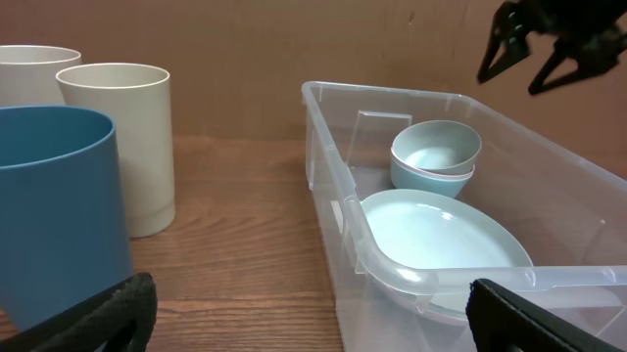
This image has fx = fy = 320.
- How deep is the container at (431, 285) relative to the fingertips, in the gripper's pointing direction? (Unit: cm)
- approximately 4.6 cm
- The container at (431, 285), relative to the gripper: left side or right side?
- right
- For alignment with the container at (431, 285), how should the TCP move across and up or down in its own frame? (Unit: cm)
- 5.8 cm to the right, 4.4 cm down
